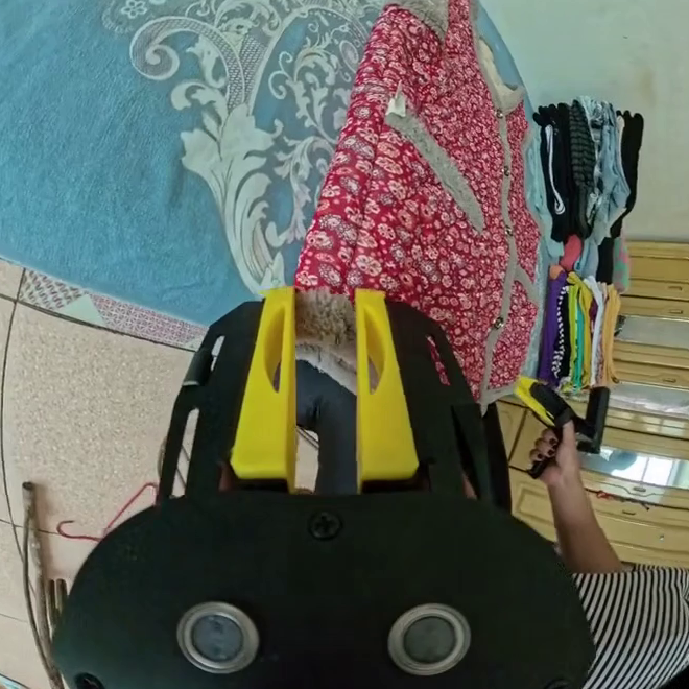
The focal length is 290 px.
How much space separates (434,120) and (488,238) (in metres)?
0.177

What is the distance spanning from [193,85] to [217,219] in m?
0.103

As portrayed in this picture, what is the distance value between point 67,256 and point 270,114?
179 mm

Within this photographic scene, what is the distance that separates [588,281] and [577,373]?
1.215ft

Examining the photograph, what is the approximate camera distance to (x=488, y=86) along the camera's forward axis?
37.6 cm

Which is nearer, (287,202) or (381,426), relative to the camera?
(381,426)

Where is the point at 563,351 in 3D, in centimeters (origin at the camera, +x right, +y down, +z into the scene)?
(82.8, 5.1, 94.4)

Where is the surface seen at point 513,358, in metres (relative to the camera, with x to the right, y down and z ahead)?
(0.323, 0.034, 0.515)

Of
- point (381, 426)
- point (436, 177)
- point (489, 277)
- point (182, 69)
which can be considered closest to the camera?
point (381, 426)

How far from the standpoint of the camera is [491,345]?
0.420 m

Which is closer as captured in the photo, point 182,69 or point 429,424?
point 429,424

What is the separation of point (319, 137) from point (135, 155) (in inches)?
6.06

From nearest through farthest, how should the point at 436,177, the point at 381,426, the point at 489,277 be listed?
the point at 381,426 < the point at 436,177 < the point at 489,277

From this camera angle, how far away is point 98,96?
93 mm

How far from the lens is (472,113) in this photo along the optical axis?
345mm

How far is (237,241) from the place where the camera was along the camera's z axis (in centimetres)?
18.3

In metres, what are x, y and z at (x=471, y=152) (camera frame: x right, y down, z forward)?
(0.191, -0.271, 0.346)

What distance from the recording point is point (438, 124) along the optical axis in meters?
0.276

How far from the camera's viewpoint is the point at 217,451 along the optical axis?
0.067 meters

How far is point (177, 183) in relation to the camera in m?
0.146

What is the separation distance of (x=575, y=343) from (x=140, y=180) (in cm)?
127.3

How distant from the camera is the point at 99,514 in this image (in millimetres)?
607

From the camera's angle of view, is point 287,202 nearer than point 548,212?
Yes
